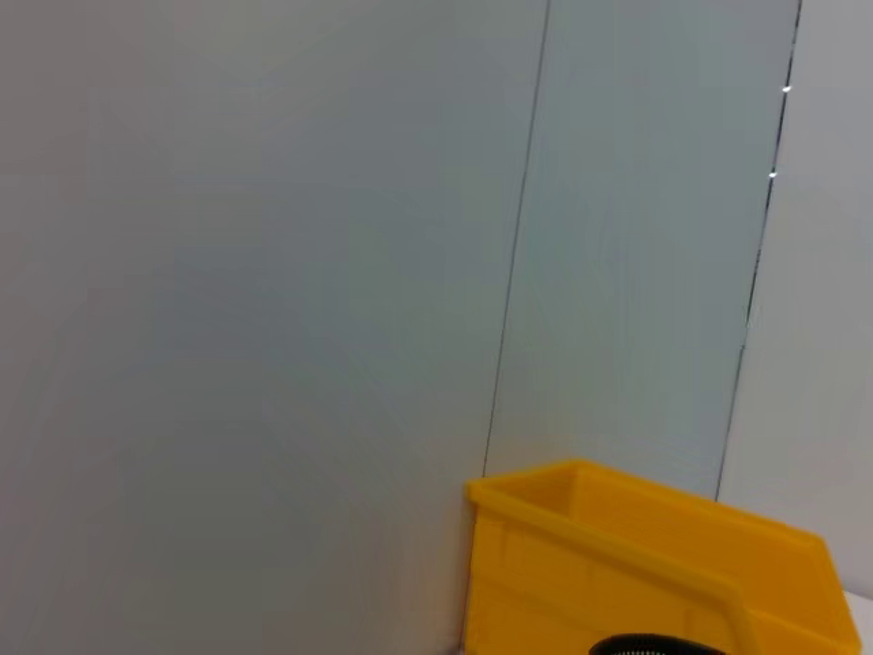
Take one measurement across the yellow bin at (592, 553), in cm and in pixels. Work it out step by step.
True size ~ 22.3 cm
Opposite edges: (472, 558), (828, 558)
Apparent size = 828 - 472 = 356 px
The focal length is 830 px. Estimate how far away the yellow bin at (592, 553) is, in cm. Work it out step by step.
Depth = focal length * true size / apparent size = 830 * 22.3 / 356 = 52.0 cm
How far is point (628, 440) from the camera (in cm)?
70.5
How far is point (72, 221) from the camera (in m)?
0.327
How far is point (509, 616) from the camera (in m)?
0.534
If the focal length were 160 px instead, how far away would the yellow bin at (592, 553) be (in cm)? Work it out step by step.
Depth = focal length * true size / apparent size = 160 * 22.3 / 356 = 10.0 cm
